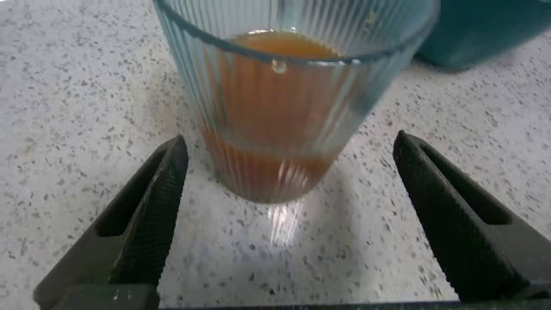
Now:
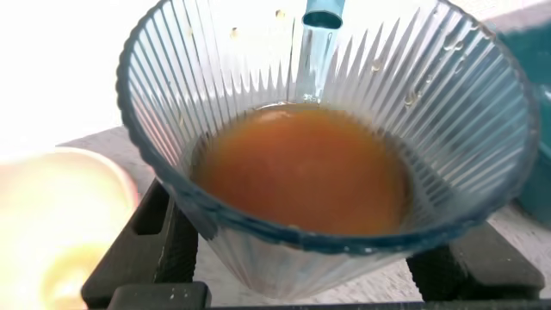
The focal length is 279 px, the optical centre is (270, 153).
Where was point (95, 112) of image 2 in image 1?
out of view
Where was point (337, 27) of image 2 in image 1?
out of view
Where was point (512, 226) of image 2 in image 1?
[414, 75]
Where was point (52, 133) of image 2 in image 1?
out of view
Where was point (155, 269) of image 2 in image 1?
on the gripper
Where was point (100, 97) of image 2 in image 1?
out of view
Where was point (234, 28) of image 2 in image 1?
out of view
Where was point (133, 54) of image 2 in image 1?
out of view
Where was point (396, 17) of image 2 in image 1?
out of view
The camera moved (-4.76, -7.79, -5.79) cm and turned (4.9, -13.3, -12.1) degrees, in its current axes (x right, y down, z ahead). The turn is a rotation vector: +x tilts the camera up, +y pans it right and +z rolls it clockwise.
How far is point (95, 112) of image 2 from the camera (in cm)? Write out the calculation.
Same point in image 1: out of view, so can't triangulate
Estimated depth ≈ 28.2 cm
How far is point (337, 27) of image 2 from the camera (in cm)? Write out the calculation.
Same point in image 1: out of view, so can't triangulate
Estimated depth ≈ 11.6 cm
